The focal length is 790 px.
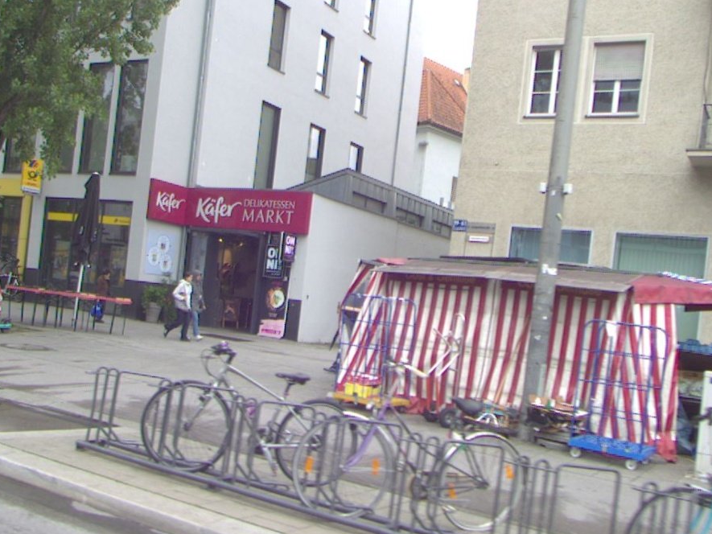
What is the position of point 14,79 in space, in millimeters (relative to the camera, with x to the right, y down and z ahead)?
(-6257, -3296, 14523)

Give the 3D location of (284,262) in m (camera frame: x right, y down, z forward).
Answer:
(-2.13, -0.10, 23.54)

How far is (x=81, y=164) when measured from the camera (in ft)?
85.4

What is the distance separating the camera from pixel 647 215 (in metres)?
19.0

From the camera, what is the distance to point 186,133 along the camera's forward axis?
1008 inches

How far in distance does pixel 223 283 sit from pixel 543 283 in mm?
18599

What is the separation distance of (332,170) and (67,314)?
13346 millimetres

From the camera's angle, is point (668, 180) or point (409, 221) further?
point (409, 221)

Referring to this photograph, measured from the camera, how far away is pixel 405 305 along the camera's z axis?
11515 millimetres

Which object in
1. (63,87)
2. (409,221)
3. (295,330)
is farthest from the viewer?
(409,221)

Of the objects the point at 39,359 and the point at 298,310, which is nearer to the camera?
the point at 39,359

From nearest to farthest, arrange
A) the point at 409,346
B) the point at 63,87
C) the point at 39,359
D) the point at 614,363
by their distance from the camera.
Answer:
the point at 614,363
the point at 409,346
the point at 39,359
the point at 63,87

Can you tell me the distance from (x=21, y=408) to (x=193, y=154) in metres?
18.3

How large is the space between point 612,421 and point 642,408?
36 centimetres

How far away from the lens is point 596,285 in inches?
388

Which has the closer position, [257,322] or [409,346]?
[409,346]

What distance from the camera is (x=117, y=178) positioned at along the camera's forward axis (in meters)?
25.1

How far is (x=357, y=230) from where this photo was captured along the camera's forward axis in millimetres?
25889

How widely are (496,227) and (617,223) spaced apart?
3005 mm

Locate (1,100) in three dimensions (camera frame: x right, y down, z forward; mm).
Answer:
(-7130, -3210, 15906)

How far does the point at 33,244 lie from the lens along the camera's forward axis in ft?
87.9

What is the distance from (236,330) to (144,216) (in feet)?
14.6

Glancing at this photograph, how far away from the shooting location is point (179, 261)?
25733 millimetres
